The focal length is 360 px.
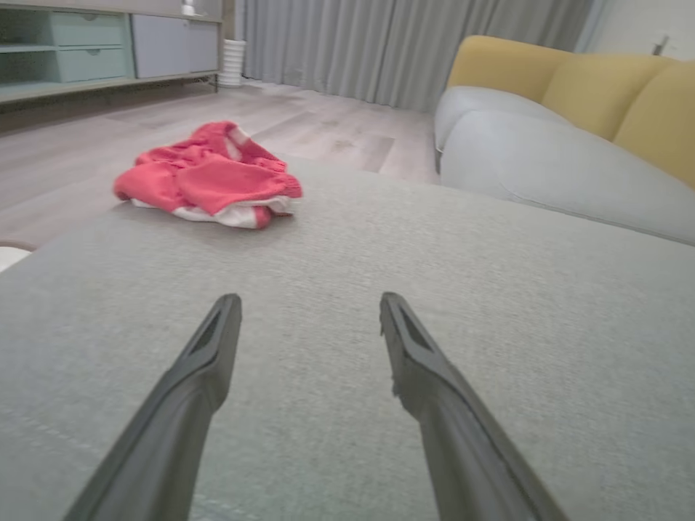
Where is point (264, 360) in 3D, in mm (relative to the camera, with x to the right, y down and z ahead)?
(-48, 58, 200)

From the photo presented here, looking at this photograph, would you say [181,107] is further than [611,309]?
Yes

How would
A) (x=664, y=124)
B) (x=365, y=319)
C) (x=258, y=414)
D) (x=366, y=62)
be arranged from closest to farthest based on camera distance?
(x=258, y=414), (x=365, y=319), (x=664, y=124), (x=366, y=62)

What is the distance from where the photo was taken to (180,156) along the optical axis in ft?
1.097

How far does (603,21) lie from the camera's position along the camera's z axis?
9.039 feet

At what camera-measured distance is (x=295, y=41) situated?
3546mm

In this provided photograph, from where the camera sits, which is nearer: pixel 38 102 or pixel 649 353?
pixel 649 353

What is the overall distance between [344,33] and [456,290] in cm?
384.2

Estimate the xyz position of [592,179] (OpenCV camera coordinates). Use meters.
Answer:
(0.480, -0.159, 0.745)

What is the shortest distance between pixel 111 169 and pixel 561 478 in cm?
153.6

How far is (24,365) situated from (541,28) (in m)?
4.020

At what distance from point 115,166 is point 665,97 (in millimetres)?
1971

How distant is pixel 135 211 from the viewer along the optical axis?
0.309 metres

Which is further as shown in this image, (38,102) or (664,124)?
(38,102)

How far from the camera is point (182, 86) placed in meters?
2.829

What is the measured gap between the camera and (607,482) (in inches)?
7.00

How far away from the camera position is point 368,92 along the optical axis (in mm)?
3632

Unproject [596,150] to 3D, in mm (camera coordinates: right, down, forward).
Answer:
(675, -300, 1033)

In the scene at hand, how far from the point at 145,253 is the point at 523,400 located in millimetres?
273

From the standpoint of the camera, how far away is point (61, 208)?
971 mm

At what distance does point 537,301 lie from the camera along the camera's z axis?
0.911ft

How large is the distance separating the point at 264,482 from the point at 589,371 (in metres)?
0.204

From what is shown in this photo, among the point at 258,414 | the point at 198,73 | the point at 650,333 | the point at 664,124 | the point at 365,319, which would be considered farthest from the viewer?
the point at 198,73
